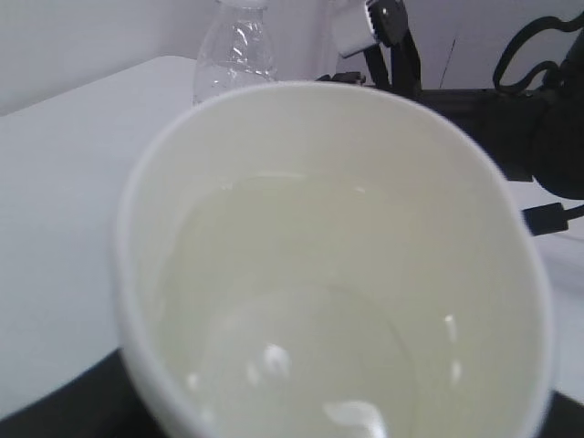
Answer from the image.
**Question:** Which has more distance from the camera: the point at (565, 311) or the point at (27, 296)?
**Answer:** point at (565, 311)

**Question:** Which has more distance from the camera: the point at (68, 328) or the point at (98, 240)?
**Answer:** point at (98, 240)

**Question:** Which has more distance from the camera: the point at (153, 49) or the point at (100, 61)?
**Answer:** point at (153, 49)

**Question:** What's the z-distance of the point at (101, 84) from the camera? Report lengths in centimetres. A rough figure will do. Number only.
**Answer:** 55

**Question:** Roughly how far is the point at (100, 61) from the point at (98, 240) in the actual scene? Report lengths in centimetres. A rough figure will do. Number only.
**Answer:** 36

